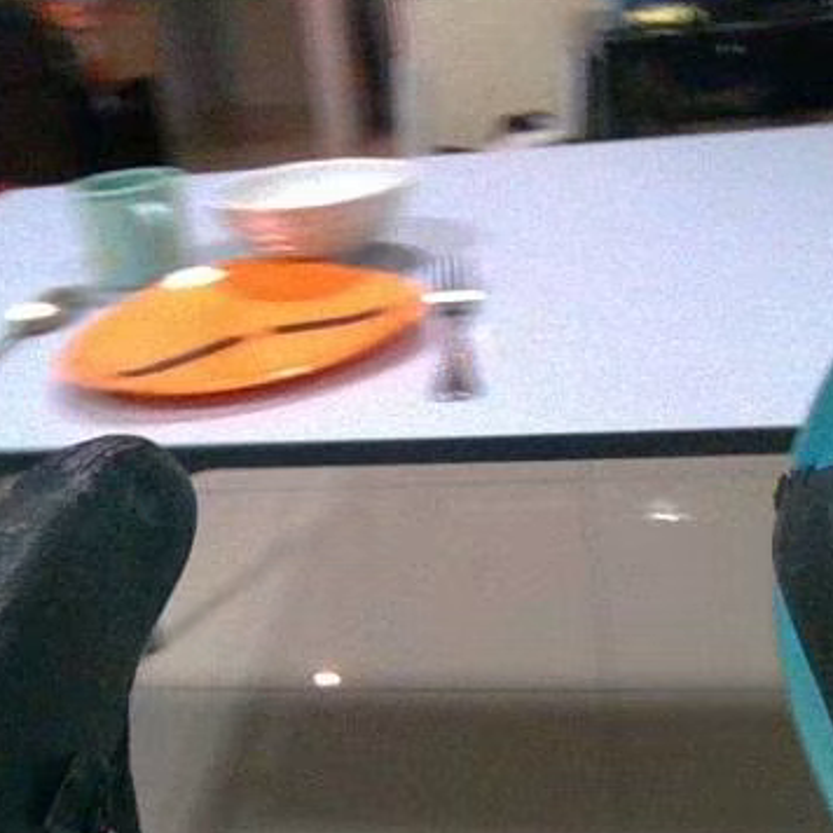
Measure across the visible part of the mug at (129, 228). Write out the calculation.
Actual span ≈ 7.3 cm
Endpoints: (85, 232), (183, 225)
Span in pixels = sqrt((183 - 85)^2 + (232 - 225)^2) = 98 px
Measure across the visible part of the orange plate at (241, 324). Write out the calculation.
Actual span ≈ 22.0 cm
Endpoints: (56, 371), (410, 282)
Span in pixels = sqrt((410 - 56)^2 + (371 - 282)^2) = 365 px
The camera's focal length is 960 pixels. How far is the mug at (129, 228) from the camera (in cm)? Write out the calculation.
Depth = focal length * actual span / span in pixels = 960 * 7.3 / 98 = 71.5 cm
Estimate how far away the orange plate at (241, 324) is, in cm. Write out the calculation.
Depth = focal length * actual span / span in pixels = 960 * 22.0 / 365 = 57.9 cm
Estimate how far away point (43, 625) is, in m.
0.07
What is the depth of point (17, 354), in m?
0.61
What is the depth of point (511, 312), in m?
0.58
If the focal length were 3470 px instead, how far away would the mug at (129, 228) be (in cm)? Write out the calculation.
Depth = focal length * actual span / span in pixels = 3470 * 7.3 / 98 = 258.5 cm
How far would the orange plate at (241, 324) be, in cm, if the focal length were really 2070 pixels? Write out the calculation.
Depth = focal length * actual span / span in pixels = 2070 * 22.0 / 365 = 124.8 cm
